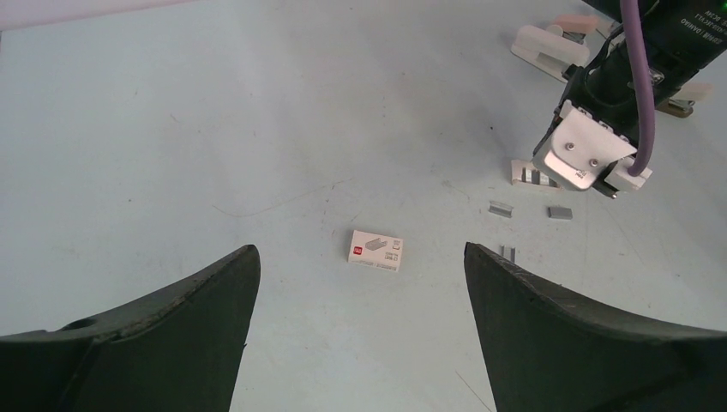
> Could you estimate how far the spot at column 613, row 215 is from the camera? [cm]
Around 44.5 cm
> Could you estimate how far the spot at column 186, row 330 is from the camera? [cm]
Around 8.8 cm
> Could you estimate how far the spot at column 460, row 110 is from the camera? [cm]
Around 50.6 cm
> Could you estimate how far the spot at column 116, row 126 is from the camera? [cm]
Around 45.8 cm
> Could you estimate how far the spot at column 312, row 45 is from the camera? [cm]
Around 54.7 cm
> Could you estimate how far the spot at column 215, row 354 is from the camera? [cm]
Around 10.5 cm
